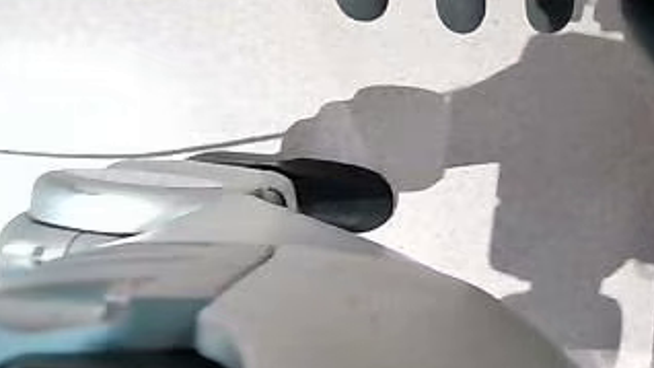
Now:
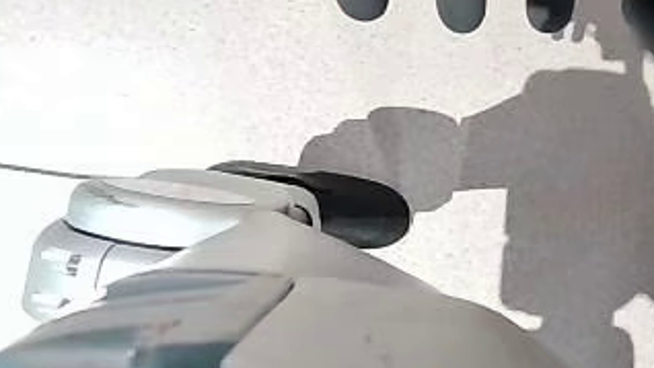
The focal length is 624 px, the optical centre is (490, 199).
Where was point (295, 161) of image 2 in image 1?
[274, 148]
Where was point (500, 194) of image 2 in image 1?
[488, 172]
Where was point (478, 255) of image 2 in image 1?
[465, 235]
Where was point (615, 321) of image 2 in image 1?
[608, 290]
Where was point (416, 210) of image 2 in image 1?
[400, 192]
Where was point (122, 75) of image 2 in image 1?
[88, 70]
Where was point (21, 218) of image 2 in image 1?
out of view
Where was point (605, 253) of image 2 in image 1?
[595, 226]
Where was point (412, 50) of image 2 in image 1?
[386, 29]
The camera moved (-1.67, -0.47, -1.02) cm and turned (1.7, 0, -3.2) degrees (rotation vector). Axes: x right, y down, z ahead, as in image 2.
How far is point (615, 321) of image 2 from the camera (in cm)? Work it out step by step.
Match in image 1: (608, 290)
Lens distortion: small
With the camera's turn undone = (608, 290) rotated by (-1.7, 0, 3.2) degrees = (603, 315)
Shift in x = 603 - 615 = -12 px
Pixels from centre = 603 - 490 = 113 px
Depth = (focal length · move right - pixels from centre · move ahead) / shift = (624 · (-1.67) - 113 · (-1.02)) / (-12) = (-1042.08 - (-115.26)) / (-12) = -926.82 / (-12) = 77.2 cm
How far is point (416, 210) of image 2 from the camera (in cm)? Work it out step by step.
Match in image 1: (400, 192)
Lens distortion: small
With the camera's turn undone = (400, 192) rotated by (-1.7, 0, 3.2) degrees = (400, 205)
Shift in x = 400 - 416 = -16 px
Pixels from centre = 400 - 490 = -90 px
Depth = (focal length · move right - pixels from centre · move ahead) / shift = (624 · (-1.67) - (-90) · (-1.02)) / (-16) = (-1042.08 - 91.8) / (-16) = -1133.88 / (-16) = 70.9 cm
